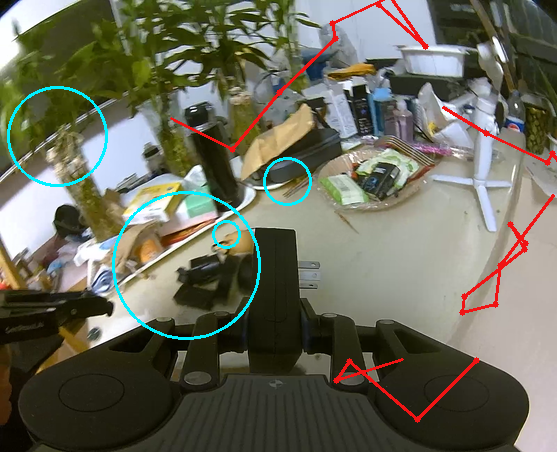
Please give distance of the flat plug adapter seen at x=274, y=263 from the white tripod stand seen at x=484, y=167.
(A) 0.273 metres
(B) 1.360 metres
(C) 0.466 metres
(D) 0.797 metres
C
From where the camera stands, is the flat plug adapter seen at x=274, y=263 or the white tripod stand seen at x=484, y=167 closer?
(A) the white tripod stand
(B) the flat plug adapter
B
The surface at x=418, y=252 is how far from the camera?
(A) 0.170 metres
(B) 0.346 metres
B
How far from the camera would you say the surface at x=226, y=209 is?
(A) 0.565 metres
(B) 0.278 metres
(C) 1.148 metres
A
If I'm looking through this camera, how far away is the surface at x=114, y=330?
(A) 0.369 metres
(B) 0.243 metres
A
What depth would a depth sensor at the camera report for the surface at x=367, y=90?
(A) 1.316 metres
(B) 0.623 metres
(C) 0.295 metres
B
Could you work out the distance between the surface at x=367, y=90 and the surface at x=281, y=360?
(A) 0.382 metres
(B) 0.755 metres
B
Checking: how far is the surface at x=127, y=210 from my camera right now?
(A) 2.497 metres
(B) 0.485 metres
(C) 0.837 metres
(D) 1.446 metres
B
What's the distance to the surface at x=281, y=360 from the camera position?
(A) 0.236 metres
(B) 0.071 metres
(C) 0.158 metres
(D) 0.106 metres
D
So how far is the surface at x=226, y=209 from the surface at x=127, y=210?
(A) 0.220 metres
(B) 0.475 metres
A
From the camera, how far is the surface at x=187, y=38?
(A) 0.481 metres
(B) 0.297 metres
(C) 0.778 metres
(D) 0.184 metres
A
